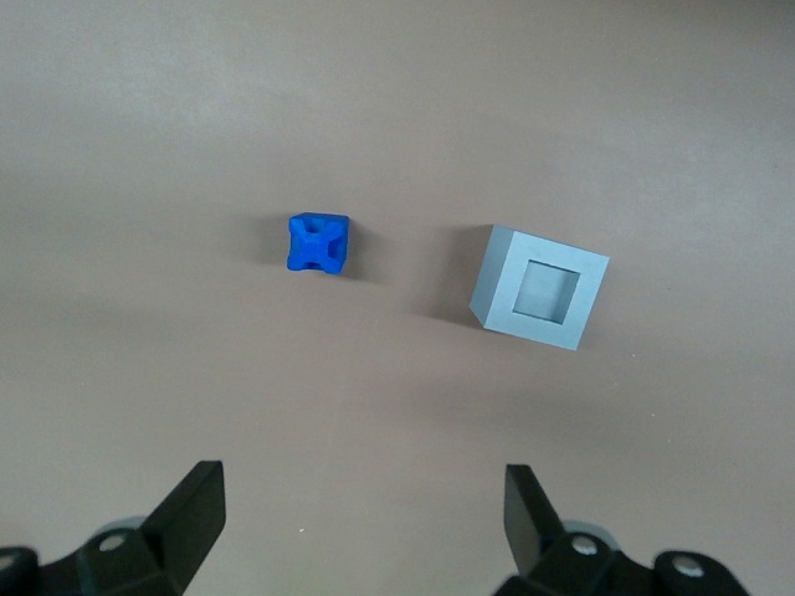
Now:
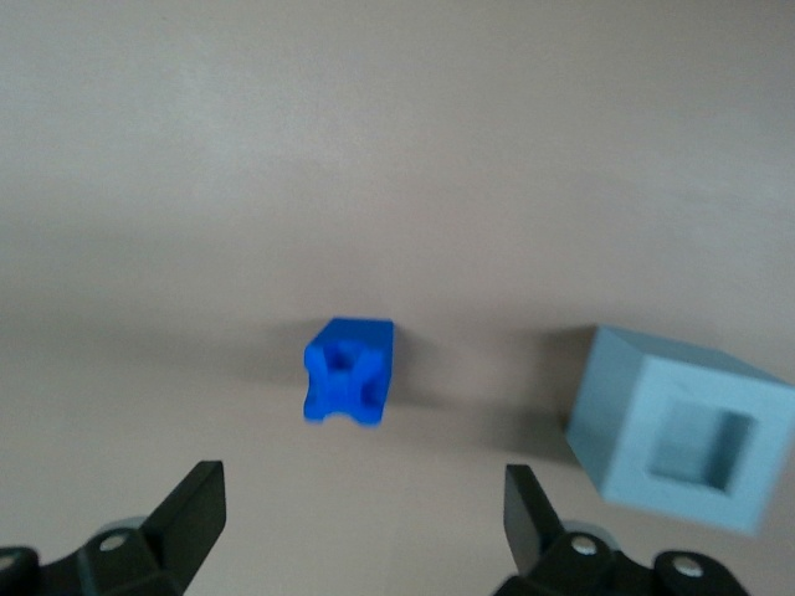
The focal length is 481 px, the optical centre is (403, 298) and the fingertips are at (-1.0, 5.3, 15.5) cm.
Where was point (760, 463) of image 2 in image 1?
[583, 302]
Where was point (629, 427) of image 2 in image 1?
[501, 280]
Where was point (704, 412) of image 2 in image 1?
[550, 271]
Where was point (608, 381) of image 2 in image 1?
[494, 258]
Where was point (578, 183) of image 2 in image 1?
[481, 122]
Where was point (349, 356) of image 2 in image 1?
[320, 226]
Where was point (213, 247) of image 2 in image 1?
[214, 155]
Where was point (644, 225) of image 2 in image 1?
[525, 154]
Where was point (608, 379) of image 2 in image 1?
[493, 255]
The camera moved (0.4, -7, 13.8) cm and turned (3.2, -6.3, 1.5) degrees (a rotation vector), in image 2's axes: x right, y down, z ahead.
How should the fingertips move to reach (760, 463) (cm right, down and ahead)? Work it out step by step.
Same point in image 1: (583, 302)
Lens distortion: small
Without the rotation = (583, 302) rotated by (-3.2, 6.3, -1.5) degrees = (647, 324)
Parallax in y = 324 − 463 = -139 px
Pixels from centre = 324 − 298 = 26 px
Depth = (focal length × move down − pixels from centre × move ahead) / parallax = (481 × (-7) − 26 × 13.8) / (-139) = (-3367 − 358.8) / (-139) = -3725.8 / (-139) = 26.8 cm
Right of the camera ≈ 20.2 cm
Down from the camera ≈ 9.3 cm
From the fingertips = (right, down, depth) − fingertips = (20.2, 9.3, 26.8) − (-1.0, 5.3, 15.5) = (21.2, 4.0, 11.3) cm
Between the fingers? no
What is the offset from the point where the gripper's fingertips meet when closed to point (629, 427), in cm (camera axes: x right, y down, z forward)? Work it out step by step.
Same point in image 1: (501, 280)
Lens distortion: small
Without the rotation = (501, 280) rotated by (-3.2, 6.3, -1.5) degrees = (557, 303)
Parallax in y = 303 − 427 = -124 px
Pixels from centre = 303 − 298 = 5 px
Depth = (focal length × move down − pixels from centre × move ahead) / parallax = (481 × (-7) − 5 × 13.8) / (-124) = (-3367 − 69) / (-124) = -3436 / (-124) = 27.7 cm
Right of the camera ≈ 13.2 cm
Down from the camera ≈ 7.5 cm
From the fingertips = (right, down, depth) − fingertips = (13.2, 7.5, 27.7) − (-1.0, 5.3, 15.5) = (14.2, 2.2, 12.2) cm
Between the fingers? no
